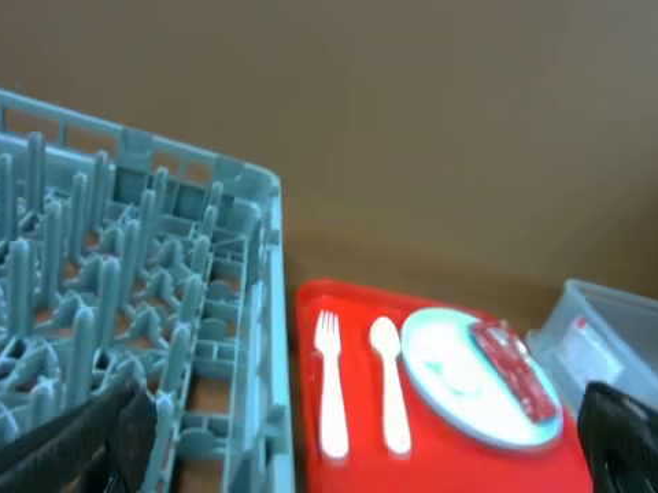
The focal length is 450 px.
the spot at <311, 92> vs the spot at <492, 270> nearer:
spot at <311, 92>
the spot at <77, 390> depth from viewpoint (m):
0.282
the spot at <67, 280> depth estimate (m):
0.392
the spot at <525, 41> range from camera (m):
0.543
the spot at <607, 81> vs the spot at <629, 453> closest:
spot at <629, 453>
